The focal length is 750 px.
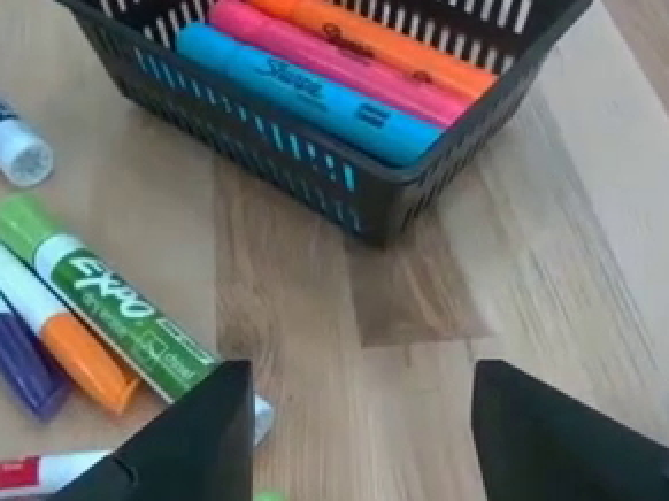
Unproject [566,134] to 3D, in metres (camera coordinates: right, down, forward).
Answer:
(0.086, -0.043, 0.285)

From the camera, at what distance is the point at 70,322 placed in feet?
0.72

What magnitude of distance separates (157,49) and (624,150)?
171 mm

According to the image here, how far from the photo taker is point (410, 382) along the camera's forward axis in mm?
220

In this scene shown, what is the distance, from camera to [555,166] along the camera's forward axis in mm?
274

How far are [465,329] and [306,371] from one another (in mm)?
51

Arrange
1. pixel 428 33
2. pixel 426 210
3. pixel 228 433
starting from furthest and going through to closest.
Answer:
pixel 428 33 → pixel 426 210 → pixel 228 433

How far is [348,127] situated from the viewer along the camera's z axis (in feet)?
0.86

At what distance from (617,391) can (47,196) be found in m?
0.20

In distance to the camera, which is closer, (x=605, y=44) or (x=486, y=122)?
(x=486, y=122)

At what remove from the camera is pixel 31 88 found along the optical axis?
300 mm

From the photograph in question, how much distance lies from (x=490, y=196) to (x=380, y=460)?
10.6 centimetres

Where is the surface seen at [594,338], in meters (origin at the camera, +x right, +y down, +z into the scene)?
(0.078, 0.027, 0.230)

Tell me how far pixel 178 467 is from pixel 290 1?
0.27 metres

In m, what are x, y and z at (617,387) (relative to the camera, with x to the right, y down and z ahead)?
(0.082, 0.040, 0.220)

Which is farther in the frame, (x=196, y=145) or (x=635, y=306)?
(x=196, y=145)

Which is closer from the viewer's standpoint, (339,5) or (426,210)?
(426,210)

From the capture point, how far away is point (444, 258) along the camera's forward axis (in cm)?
24.8

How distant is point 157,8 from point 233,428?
25.0 cm

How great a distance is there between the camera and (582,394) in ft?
0.72

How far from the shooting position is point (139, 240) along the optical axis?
252 mm

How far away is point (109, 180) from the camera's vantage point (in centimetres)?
26.8

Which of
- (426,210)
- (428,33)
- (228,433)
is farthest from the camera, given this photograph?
(428,33)
